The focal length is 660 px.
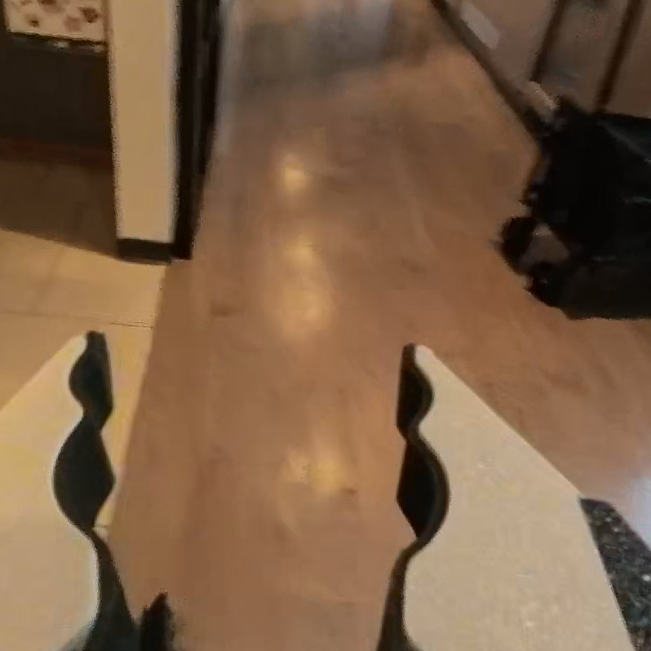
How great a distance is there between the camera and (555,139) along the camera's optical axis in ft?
6.727

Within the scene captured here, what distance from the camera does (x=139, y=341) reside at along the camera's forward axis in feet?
5.121

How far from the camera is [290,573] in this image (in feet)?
3.630

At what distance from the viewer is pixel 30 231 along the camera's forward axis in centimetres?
189.2

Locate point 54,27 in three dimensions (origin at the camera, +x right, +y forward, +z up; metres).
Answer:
(-0.803, 1.966, 0.847)

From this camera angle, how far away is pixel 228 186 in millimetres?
2346

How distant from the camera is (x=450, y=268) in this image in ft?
6.894

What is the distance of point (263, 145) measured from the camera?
268.1 cm

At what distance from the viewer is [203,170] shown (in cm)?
234.1

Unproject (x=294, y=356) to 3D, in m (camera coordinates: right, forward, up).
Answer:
(-0.086, 1.620, -0.088)

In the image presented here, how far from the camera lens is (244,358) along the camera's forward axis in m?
1.578
